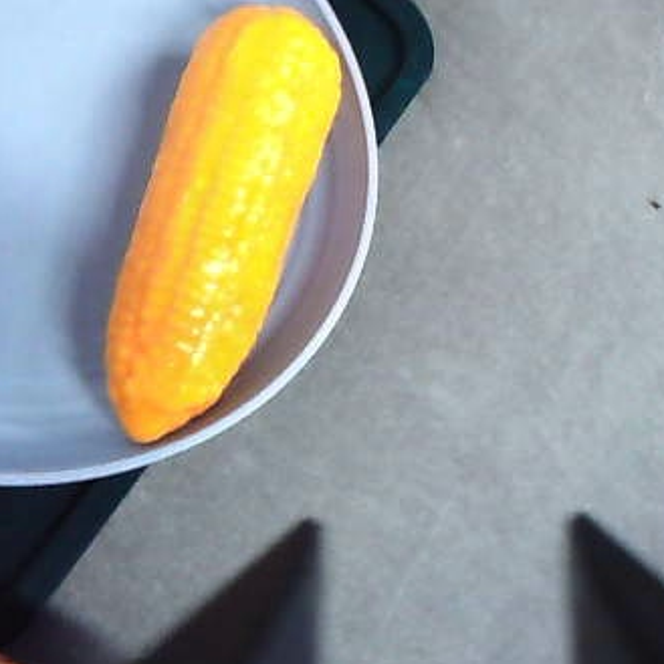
- Before I go further, how long is the corn? (Unit: cm) Number only.
= 13.5
- Tell me how far into the scene the corn sits, measured from the camera. (Unit: cm) Number only.
= 25.9
- Quick one: is the corn under 5.6cm wide?
= Yes
